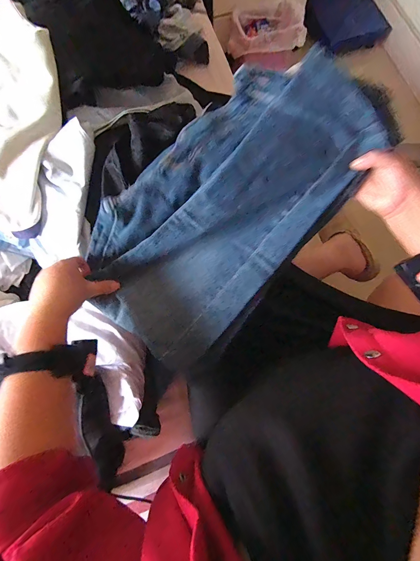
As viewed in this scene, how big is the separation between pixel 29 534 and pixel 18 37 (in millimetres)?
614

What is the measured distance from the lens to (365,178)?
14.68 inches

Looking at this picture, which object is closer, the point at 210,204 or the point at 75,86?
the point at 210,204

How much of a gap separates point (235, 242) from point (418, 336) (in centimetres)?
24.1

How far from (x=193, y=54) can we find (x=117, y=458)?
0.959 m

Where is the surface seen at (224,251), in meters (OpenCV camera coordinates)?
(0.022, -0.043, 0.403)

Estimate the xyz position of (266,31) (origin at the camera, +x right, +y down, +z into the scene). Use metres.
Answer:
(0.243, -1.060, 1.172)

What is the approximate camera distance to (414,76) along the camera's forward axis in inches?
50.22

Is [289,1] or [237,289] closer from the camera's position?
[237,289]

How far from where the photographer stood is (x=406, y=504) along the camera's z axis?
0.552 feet

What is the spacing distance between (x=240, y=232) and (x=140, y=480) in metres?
0.500

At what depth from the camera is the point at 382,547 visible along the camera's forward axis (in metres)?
0.153

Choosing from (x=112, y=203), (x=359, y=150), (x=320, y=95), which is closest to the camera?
(x=320, y=95)

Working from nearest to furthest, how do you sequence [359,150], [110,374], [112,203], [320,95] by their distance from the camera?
[320,95], [359,150], [112,203], [110,374]

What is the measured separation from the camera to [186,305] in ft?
1.277

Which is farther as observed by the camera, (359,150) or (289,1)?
(289,1)

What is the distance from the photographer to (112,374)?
1.425 ft

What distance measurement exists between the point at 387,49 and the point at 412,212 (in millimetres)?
1548

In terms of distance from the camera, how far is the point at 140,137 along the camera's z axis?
1.408ft

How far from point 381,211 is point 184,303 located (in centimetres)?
30.4

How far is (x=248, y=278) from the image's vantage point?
15.28 inches

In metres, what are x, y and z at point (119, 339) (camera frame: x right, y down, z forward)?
(-0.149, 0.097, 0.449)

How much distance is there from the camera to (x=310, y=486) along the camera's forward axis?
18.6cm
